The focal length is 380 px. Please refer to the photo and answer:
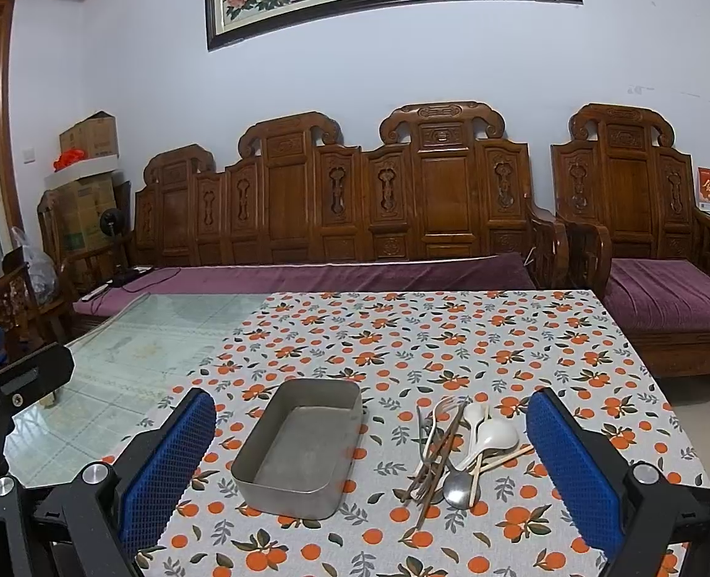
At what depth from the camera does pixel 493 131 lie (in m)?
1.402

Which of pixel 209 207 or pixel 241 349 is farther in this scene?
pixel 209 207

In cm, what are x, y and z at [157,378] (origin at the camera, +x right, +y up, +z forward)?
(-40.7, -18.4, 69.3)

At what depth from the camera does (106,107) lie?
6.346 ft

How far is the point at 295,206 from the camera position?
5.597 ft

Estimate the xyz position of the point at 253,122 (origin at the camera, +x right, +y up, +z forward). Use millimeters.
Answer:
(-505, 817, 1710)

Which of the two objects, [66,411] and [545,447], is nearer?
[545,447]

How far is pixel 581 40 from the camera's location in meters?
1.157

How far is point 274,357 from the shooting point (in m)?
0.731

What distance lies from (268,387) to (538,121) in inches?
57.19

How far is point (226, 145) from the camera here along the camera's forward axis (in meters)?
1.792

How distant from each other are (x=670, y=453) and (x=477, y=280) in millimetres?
946

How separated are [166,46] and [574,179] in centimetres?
223.9

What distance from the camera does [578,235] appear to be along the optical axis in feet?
3.283

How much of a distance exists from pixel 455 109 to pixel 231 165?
44.38 inches

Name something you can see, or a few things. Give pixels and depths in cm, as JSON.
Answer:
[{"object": "utensils", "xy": [496, 434], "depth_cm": 43.1}]

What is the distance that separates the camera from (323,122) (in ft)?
5.224

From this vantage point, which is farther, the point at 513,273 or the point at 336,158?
the point at 336,158
